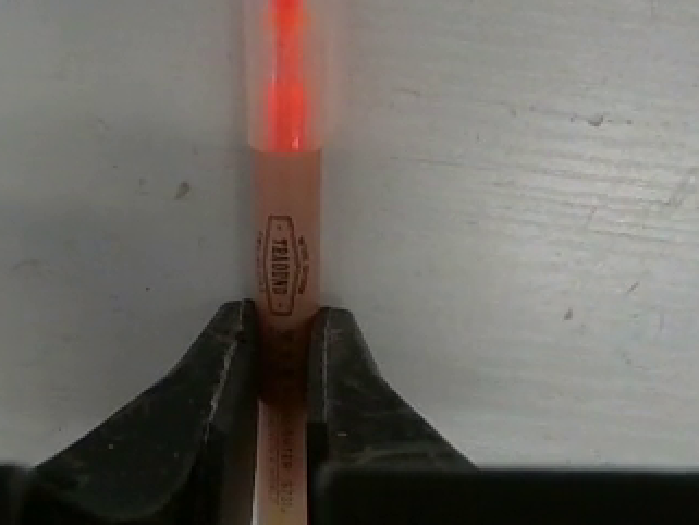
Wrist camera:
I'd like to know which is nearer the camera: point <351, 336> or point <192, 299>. Point <351, 336>.
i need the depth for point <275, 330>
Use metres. 0.147 meters.
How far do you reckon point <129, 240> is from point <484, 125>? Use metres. 0.063 meters.
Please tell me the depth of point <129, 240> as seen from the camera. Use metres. 0.146 meters.
